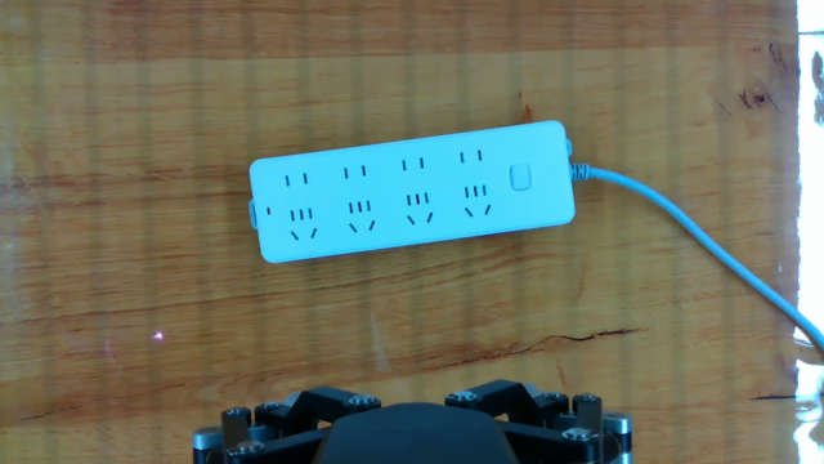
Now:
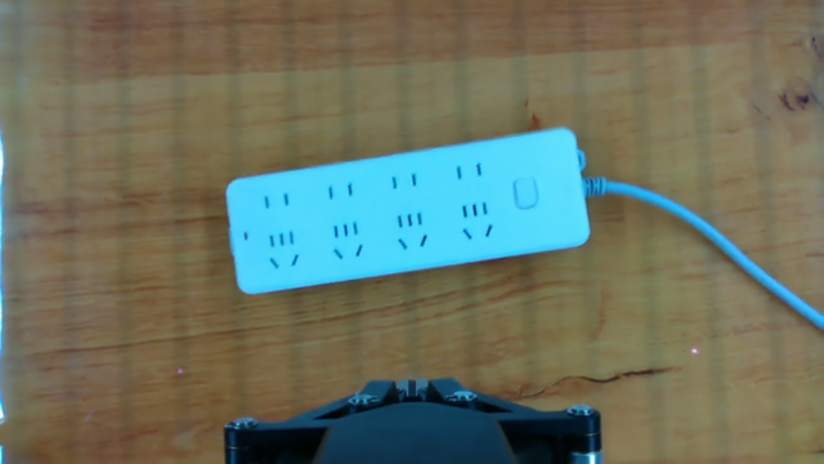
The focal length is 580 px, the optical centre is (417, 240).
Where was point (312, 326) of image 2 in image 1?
[325, 292]
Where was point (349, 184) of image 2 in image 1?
[363, 166]
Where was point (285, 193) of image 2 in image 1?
[304, 173]
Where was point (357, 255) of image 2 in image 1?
[370, 230]
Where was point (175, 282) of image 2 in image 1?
[198, 252]
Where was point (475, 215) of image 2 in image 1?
[476, 196]
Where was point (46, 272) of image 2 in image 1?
[74, 241]
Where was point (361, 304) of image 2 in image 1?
[370, 273]
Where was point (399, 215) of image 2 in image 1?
[408, 195]
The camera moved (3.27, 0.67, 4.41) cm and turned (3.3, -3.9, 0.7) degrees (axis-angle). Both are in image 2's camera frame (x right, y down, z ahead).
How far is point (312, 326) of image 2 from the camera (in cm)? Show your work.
Same point in image 1: (325, 292)
Lens distortion: small
Without the rotation = (325, 292) rotated by (-3.3, 3.9, -0.7) degrees = (365, 326)
Parallax in x = 365 - 312 = 53 px
Pixels from centre = 365 - 417 = -52 px
Depth = (focal length · move right - pixels from centre · move ahead) / parallax = (580 · 3.27 - (-52) · 4.41) / 53 = (1896.6 - (-229.32)) / 53 = 2125.92 / 53 = 40.1 cm
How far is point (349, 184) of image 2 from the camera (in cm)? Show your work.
Same point in image 1: (363, 166)
Lens distortion: small
Without the rotation = (363, 166) rotated by (-3.3, 3.9, -0.7) degrees = (402, 200)
Parallax in x = 402 - 349 = 53 px
Pixels from centre = 402 - 417 = -15 px
Depth = (focal length · move right - pixels from centre · move ahead) / parallax = (580 · 3.27 - (-15) · 4.41) / 53 = (1896.6 - (-66.15)) / 53 = 1962.75 / 53 = 37.0 cm
